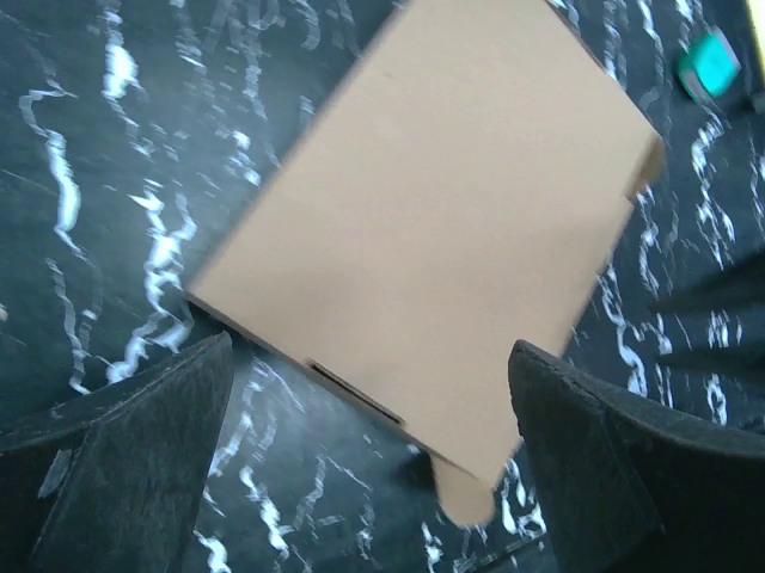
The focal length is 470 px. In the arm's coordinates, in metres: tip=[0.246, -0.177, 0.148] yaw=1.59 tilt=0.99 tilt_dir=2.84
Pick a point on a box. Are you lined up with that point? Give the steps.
Box: pixel (439, 226)
Spot straight below the gripper: (304, 338)
Error right in the image ≈ 0.071 m
Error up in the image ≈ 0.057 m
Image right, in the arm's axes = (cos(yaw), sin(yaw)) = (cos(1.59), sin(1.59)) = (-0.019, 1.000)
Image up, in the arm's axes = (-sin(yaw), cos(yaw)) = (-1.000, -0.019)
Move = error right · image right + error up · image up = 0.071 · (-0.019, 1.000) + 0.057 · (-1.000, -0.019) = (-0.058, 0.070) m
Target = tip + move = (0.246, -0.177) + (-0.058, 0.070) = (0.188, -0.107) m
Length of the move = √((-0.058)² + 0.070²) = 0.091 m
Lined up (within 0.02 m)? 0.091 ≥ 0.02, so no
